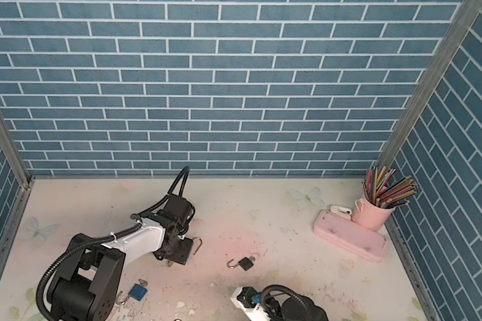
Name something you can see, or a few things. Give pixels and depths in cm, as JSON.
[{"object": "pink pencil case", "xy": [342, 231], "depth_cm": 107.6}, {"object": "coloured pencils bunch", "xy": [380, 186], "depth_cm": 106.0}, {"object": "pink pencil cup", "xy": [375, 218], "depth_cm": 105.8}]
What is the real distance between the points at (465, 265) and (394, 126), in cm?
46.0
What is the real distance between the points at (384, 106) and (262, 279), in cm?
61.5
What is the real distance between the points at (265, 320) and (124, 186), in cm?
69.0
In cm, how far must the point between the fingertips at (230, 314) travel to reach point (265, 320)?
10.9
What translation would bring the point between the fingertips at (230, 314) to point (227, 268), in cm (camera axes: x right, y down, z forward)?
1.7, -6.7, 21.5
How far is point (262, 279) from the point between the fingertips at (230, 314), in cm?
22.8
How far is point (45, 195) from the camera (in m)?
1.20
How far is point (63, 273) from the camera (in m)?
0.58
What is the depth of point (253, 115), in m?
1.09
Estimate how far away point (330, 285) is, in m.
0.99
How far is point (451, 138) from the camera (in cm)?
93.0
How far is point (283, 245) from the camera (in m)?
1.08
